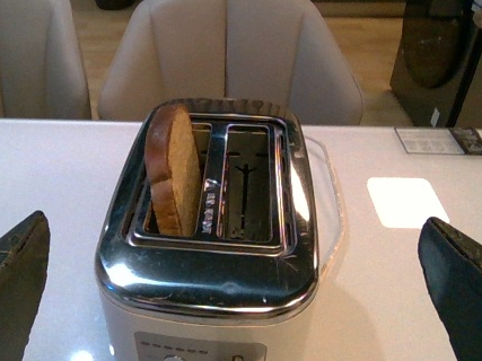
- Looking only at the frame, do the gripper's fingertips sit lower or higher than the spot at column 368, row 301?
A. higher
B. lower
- A
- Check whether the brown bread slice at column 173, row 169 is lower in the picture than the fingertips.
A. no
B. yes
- A
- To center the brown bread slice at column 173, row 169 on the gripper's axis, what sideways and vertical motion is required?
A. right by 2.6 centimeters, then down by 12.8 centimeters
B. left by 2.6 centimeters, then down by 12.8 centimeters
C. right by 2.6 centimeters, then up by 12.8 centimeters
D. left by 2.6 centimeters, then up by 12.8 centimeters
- B
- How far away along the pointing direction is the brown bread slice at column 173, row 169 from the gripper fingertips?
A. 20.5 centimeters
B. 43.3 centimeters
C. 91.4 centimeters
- A
